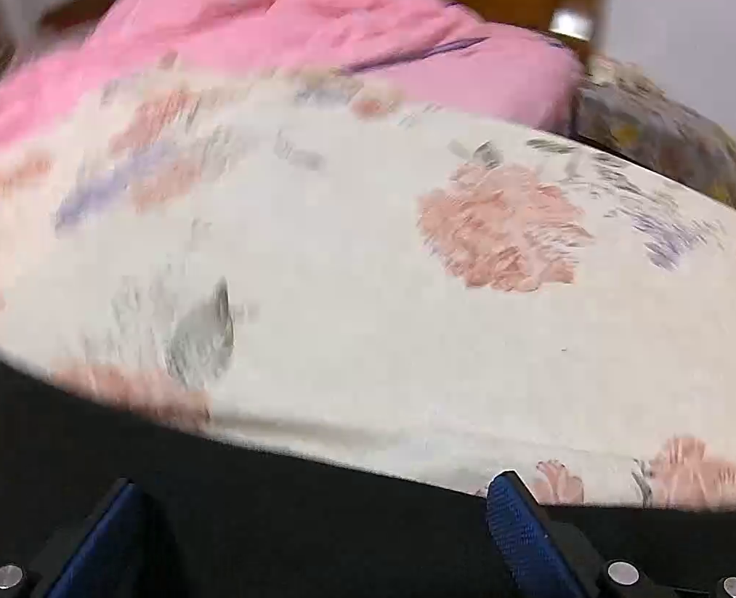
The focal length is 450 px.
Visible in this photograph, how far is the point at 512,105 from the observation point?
0.709m

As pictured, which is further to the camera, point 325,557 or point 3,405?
point 3,405

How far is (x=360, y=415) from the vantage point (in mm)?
149

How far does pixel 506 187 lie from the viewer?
245 mm

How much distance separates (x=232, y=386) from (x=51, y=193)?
0.298 m

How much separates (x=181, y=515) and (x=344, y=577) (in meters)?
0.048

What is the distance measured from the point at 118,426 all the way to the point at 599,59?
1.612 m

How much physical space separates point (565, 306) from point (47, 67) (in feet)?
4.431

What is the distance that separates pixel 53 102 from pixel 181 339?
2.775 ft

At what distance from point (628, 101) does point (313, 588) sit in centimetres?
140.2

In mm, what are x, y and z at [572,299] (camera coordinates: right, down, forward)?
(90, -2, 183)

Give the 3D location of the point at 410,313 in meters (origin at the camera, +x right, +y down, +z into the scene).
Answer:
(0.017, 0.006, 0.180)

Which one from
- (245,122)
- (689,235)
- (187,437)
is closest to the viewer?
(187,437)

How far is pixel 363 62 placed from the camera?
0.746 meters

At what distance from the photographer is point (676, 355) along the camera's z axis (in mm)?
160

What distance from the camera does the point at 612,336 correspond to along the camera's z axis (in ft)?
0.553

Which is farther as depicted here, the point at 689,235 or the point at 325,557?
the point at 689,235

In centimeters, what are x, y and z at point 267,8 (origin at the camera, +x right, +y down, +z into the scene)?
(-26.7, -88.4, 111.6)

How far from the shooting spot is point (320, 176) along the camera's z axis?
25.9 cm

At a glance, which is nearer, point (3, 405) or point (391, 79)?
point (3, 405)

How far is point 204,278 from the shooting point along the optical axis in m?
0.202

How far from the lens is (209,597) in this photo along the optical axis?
8.9 cm

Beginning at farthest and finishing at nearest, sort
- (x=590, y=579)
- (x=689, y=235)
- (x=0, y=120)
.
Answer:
(x=0, y=120), (x=689, y=235), (x=590, y=579)
